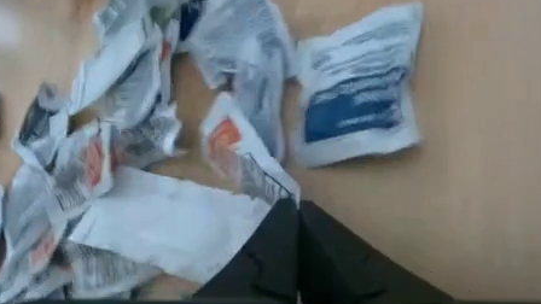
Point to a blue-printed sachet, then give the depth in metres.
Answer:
[359, 83], 0.123 metres

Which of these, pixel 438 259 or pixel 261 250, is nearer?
pixel 261 250

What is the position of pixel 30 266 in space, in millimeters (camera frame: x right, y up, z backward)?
(-109, -52, -172)

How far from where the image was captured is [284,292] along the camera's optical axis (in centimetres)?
6.1

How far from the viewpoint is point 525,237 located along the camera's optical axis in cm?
9.4

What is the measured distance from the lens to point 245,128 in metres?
0.132

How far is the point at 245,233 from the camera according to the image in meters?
0.126

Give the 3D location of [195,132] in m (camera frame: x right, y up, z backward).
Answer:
(-0.030, 0.008, -0.156)

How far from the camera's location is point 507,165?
0.101 m

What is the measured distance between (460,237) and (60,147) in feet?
0.587

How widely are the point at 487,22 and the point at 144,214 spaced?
0.129 m

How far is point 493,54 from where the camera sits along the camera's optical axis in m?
0.111

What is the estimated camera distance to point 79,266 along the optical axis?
155mm

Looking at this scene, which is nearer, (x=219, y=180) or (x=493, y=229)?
(x=493, y=229)

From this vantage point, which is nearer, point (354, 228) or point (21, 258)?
point (354, 228)

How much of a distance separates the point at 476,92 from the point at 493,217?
0.114 ft

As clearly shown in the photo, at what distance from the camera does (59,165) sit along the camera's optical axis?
18.6cm
